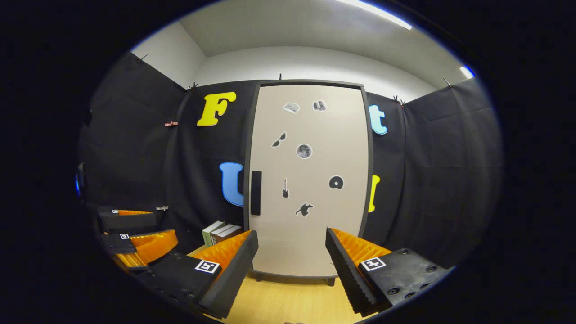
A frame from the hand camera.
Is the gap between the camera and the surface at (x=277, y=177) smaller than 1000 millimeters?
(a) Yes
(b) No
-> a
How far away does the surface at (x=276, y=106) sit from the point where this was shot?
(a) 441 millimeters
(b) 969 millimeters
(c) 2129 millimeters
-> a
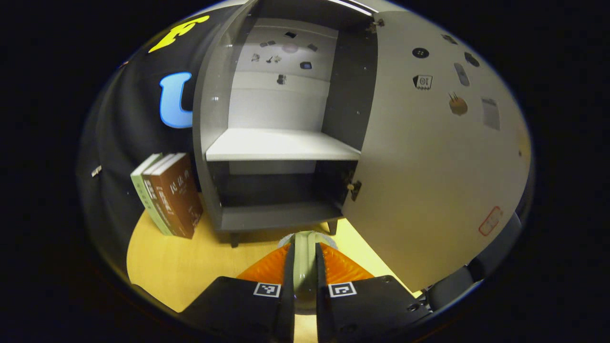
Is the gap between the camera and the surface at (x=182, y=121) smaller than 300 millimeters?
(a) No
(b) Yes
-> a
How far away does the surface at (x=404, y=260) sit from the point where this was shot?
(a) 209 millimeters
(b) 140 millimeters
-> a
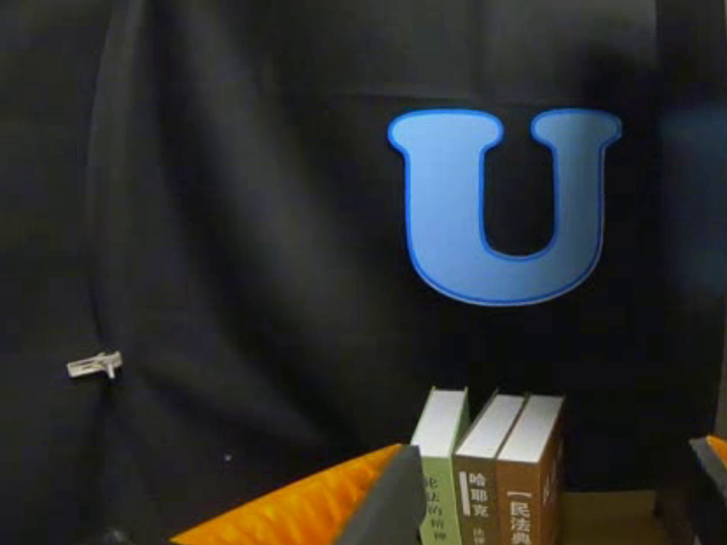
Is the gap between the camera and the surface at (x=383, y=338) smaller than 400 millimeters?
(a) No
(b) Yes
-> a
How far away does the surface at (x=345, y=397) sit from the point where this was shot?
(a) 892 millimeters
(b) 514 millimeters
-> a
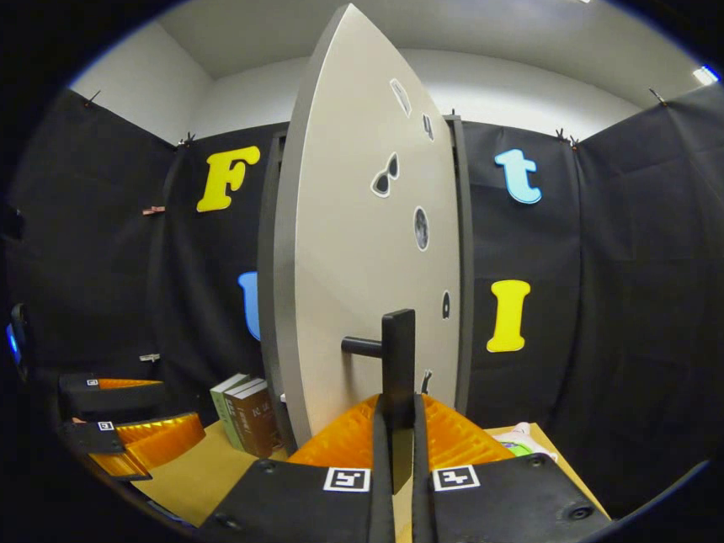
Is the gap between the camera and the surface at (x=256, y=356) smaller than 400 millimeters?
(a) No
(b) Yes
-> a
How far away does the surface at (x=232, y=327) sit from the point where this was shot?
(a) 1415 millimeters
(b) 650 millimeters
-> b
